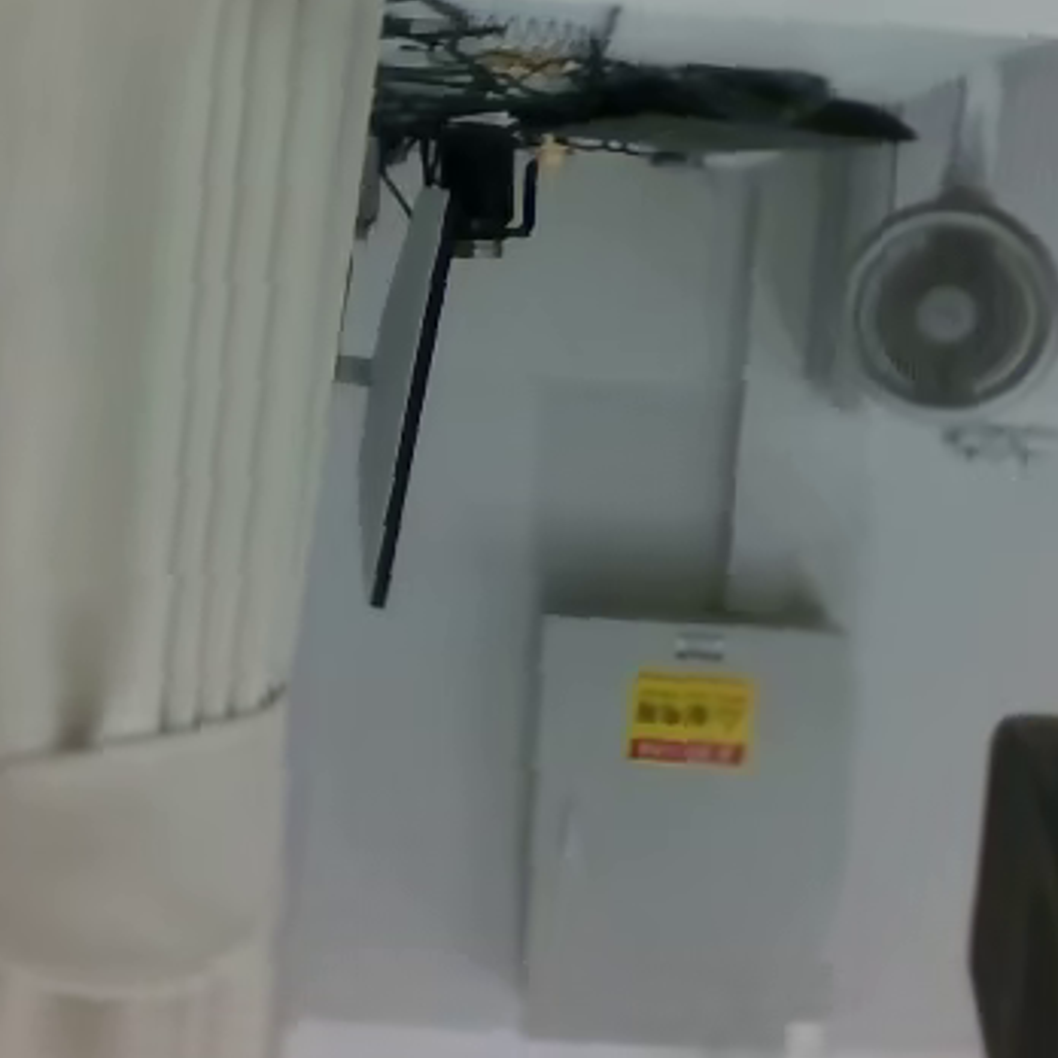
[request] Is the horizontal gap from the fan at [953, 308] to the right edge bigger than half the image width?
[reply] no
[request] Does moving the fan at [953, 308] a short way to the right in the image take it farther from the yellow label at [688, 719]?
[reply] yes
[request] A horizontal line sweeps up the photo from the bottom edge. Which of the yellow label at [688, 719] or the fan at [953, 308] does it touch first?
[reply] the yellow label
